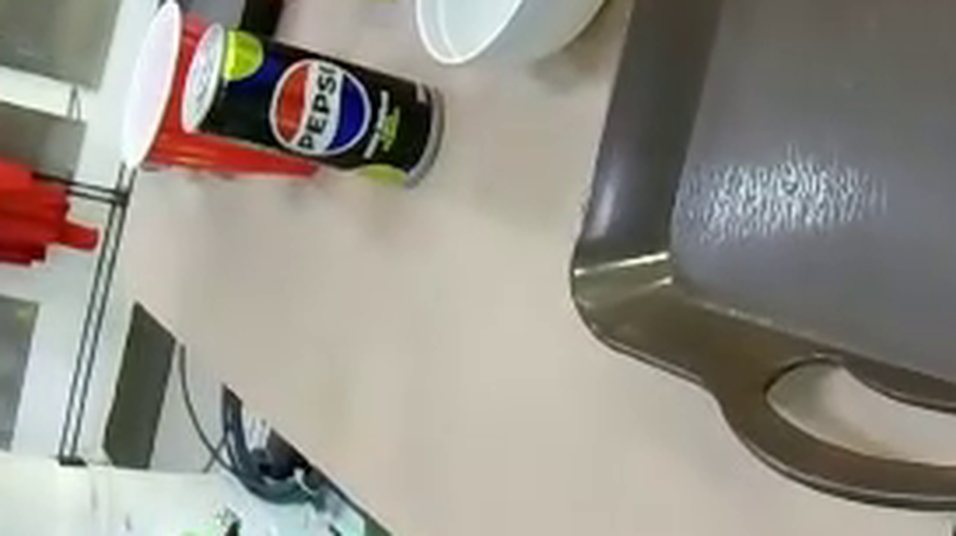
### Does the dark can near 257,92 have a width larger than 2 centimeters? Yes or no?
Yes.

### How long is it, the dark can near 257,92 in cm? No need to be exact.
About 12 centimeters.

